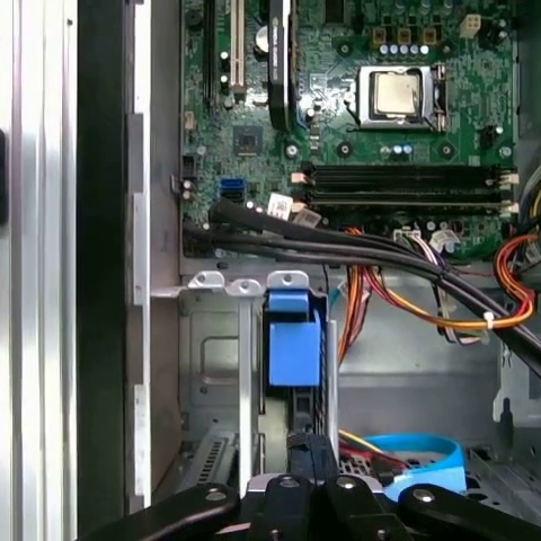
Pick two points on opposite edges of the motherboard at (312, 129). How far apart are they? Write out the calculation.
Real size ≈ 24.2 cm
Edge pixels: (183, 129), (513, 129)
Size in the image = 513 - 183 = 330 px
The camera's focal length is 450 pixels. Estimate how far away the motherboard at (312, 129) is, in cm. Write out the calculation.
Distance = focal length × real size / size in the image = 450 × 24.2 / 330 = 33.0 cm
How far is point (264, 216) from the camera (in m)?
0.26
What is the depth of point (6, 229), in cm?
34.3
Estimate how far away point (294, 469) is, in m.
0.14
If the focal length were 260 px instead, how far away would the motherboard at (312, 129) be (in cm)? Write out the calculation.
Distance = focal length × real size / size in the image = 260 × 24.2 / 330 = 19.1 cm
